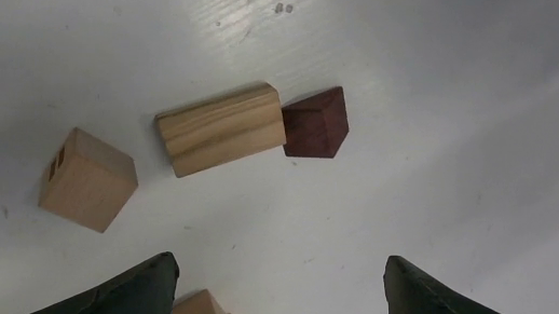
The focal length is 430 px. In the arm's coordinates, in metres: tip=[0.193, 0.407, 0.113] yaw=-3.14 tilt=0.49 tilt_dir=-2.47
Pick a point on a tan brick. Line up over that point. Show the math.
Tan brick: pixel (220, 128)
Going straight down, the gripper lands at: (220, 161)
Error right in the picture ≈ 0.002 m
Error up in the picture ≈ 0.017 m
Picture right, in the arm's axes = (cos(yaw), sin(yaw)) = (cos(-3.14), sin(-3.14)) = (-1.000, -0.002)
Picture up, in the arm's axes = (-sin(yaw), cos(yaw)) = (0.002, -1.000)
Move = error right × picture right + error up × picture up = 0.002 × (-1.000, -0.002) + 0.017 × (0.002, -1.000) = (-0.002, -0.017) m
Goal = tip + move = (0.193, 0.407) + (-0.002, -0.017) = (0.191, 0.390) m
Distance to move = √((-0.002)² + (-0.017)²) = 0.017 m
Lined up to begin with (within 0.02 m)? 0.017 < 0.02, so yes
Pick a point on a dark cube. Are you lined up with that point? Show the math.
Dark cube: pixel (316, 123)
Going straight down, the gripper lands at: (220, 161)
Error right in the picture ≈ 0.052 m
Error up in the picture ≈ 0.012 m
Picture right, in the arm's axes = (cos(yaw), sin(yaw)) = (cos(-3.14), sin(-3.14)) = (-1.000, -0.002)
Picture up, in the arm's axes = (-sin(yaw), cos(yaw)) = (0.002, -1.000)
Move = error right × picture right + error up × picture up = 0.052 × (-1.000, -0.002) + 0.012 × (0.002, -1.000) = (-0.052, -0.012) m
Goal = tip + move = (0.193, 0.407) + (-0.052, -0.012) = (0.141, 0.395) m
Distance to move = √((-0.052)² + (-0.012)²) = 0.053 m
Lined up (within 0.02 m)? 0.053 ≥ 0.02, so no
